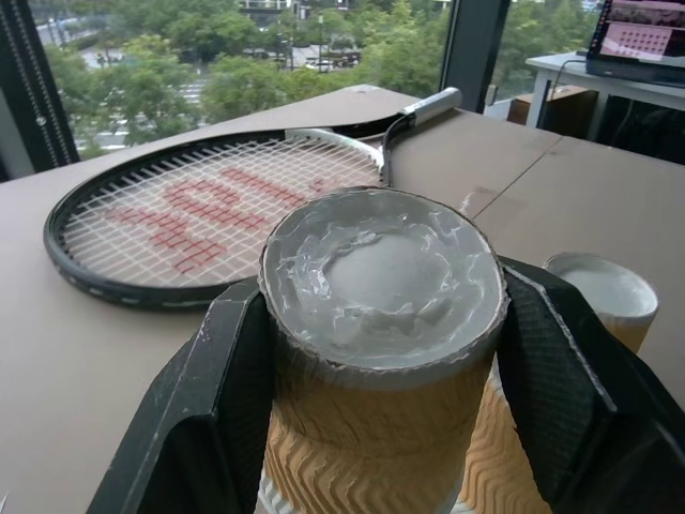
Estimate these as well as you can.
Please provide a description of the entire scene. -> A black gripper holds an upside-down, brown corrugated paper cup with a pale base above a light-coloured table, and more cups of a similar kind are visible behind it. A tennis racket with red markings on its strings lies on the table. Large windows in the background look out onto green trees, and a screen stands on a white table at the upper right.
Estimate the true distance between the spot at column 571, row 235 and the laptop @ column 642, row 27. Use a full sentence. -> Going straight from the spot at column 571, row 235 to the laptop @ column 642, row 27 covers 121.1 cm.
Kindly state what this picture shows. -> The picture shows a black gripper holding a brown corrugated cup above a table on which a tennis racket lies, beside large windows.
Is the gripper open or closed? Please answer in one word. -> Closed
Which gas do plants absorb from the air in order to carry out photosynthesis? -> Carbon dioxide
